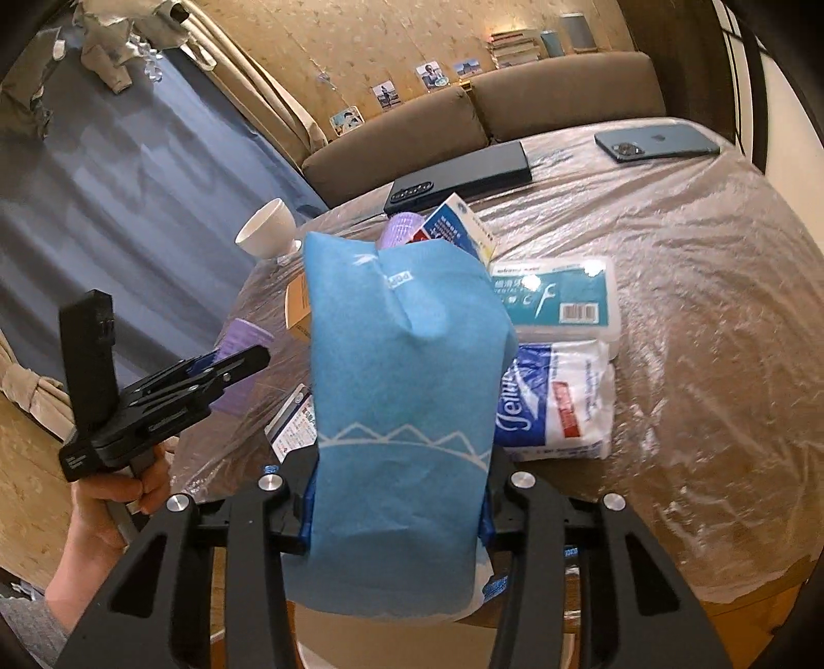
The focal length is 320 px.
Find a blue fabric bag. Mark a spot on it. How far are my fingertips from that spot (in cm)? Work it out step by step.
Where the fingertips would meet: pixel (399, 434), depth ≈ 12.9 cm
Blue fabric bag: pixel (416, 345), depth ≈ 7.9 cm
Forward = object depth - fingertip depth = 7.9 - 12.9 = -5.0 cm
Right of the fingertips ≈ 0.4 cm
Down from the fingertips ≈ -3.7 cm
Straight-line distance = √(forward² + right² + down²) = √((-5.0)² + 0.4² + (-3.7)²) = 6.2 cm
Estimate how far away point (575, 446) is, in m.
0.108
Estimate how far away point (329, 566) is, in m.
0.069
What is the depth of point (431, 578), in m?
0.069
